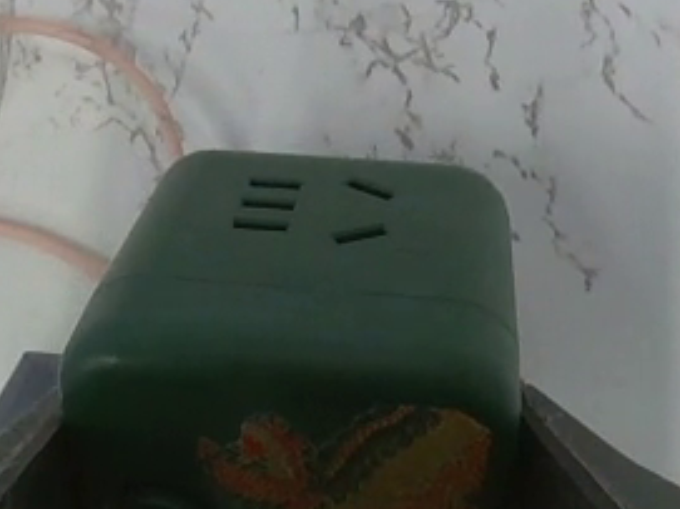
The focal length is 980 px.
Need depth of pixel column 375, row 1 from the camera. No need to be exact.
Estimated at 20 cm.
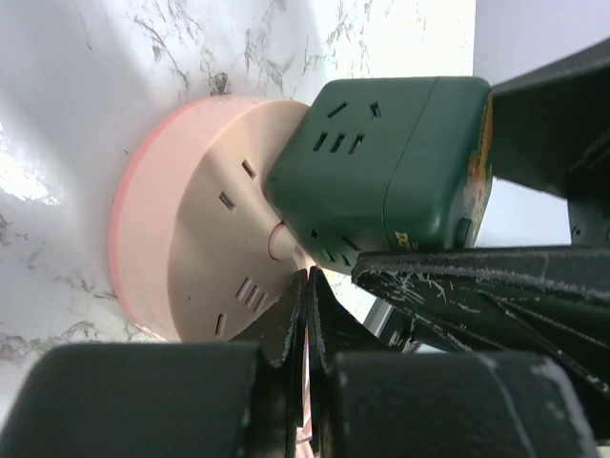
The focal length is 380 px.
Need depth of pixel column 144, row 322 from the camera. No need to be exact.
Estimated at 12 cm.
